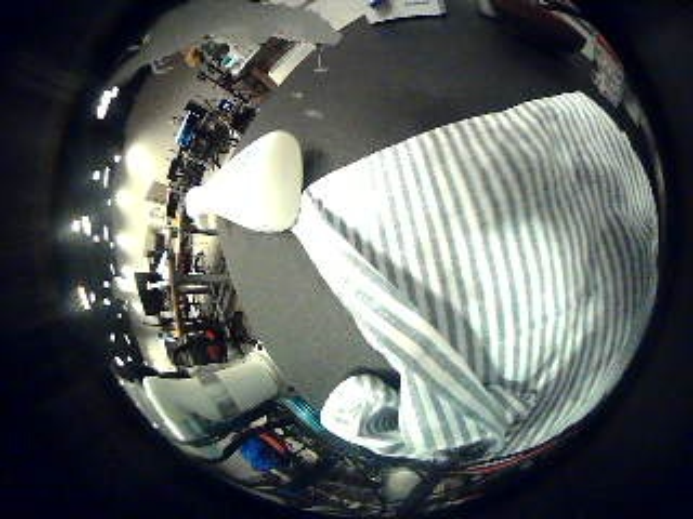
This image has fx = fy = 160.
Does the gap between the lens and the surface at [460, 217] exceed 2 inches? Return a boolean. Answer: true
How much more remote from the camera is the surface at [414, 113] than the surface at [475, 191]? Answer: 1.3 inches
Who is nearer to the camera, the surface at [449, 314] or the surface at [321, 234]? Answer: the surface at [449, 314]
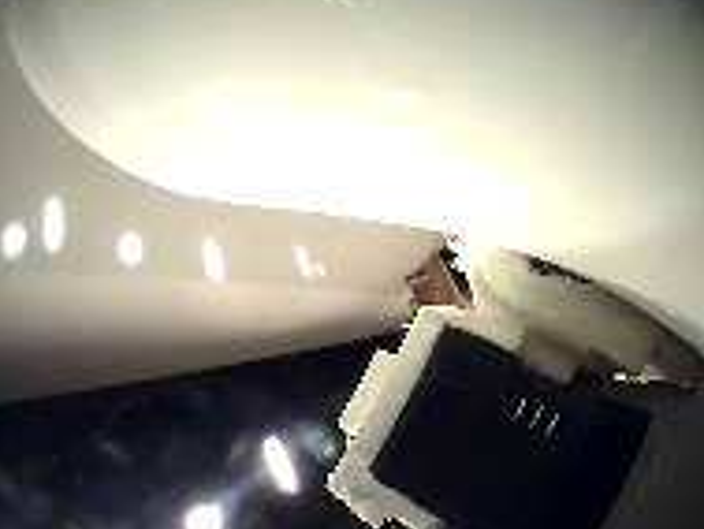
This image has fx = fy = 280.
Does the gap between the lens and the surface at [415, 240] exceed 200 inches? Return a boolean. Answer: false
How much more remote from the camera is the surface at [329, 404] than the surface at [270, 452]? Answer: 60.4 inches
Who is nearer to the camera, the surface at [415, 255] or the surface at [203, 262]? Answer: the surface at [203, 262]
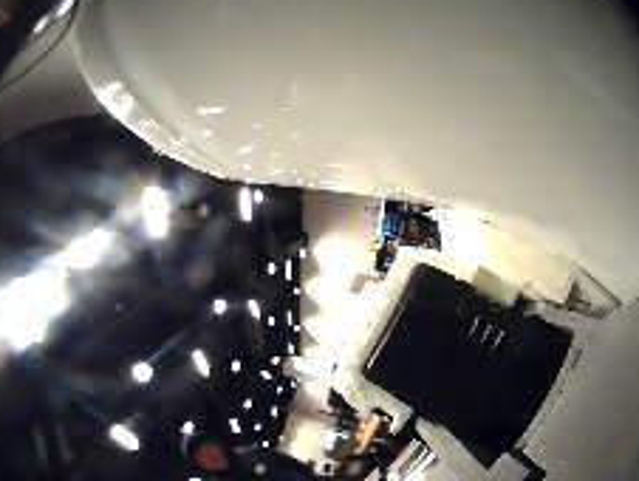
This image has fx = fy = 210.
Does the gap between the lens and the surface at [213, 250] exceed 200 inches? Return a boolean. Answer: false
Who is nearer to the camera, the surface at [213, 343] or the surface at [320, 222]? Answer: the surface at [213, 343]
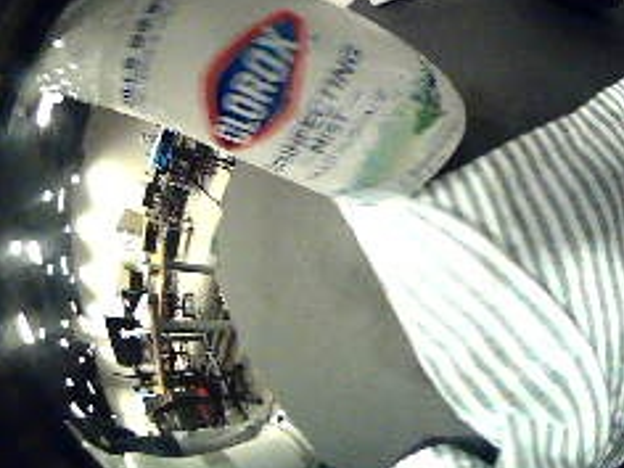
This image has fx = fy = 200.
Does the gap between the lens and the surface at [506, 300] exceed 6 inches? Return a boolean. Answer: false
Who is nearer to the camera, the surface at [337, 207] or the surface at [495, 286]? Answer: the surface at [495, 286]
